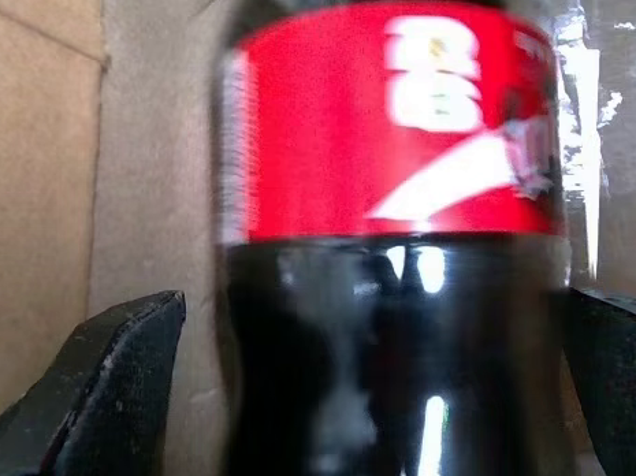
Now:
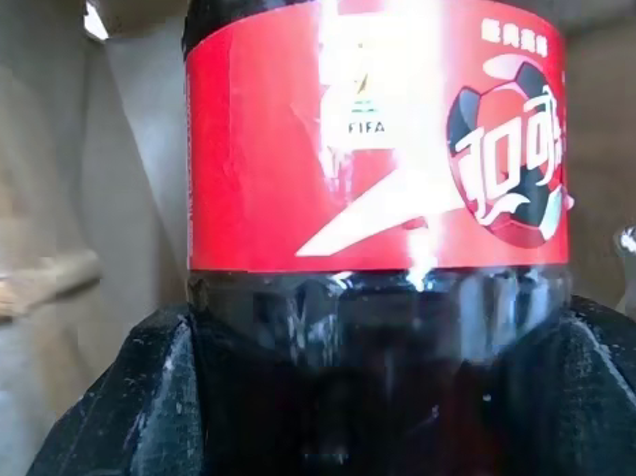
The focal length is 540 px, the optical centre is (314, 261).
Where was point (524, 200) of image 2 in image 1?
moved
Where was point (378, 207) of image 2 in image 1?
moved
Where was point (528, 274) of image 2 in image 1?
moved
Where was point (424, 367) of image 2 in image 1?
moved
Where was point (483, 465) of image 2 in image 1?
moved
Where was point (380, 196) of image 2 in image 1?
moved
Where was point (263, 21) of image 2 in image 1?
moved
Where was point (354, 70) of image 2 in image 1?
moved
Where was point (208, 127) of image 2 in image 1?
moved
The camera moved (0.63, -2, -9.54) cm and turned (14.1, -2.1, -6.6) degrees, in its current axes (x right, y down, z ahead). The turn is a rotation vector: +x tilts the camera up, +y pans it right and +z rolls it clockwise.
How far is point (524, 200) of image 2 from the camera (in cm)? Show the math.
In image 1: it moved, so can't triangulate
Depth ≈ 7.4 cm
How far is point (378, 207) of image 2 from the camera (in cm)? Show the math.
In image 1: it moved, so can't triangulate
Depth ≈ 6.8 cm
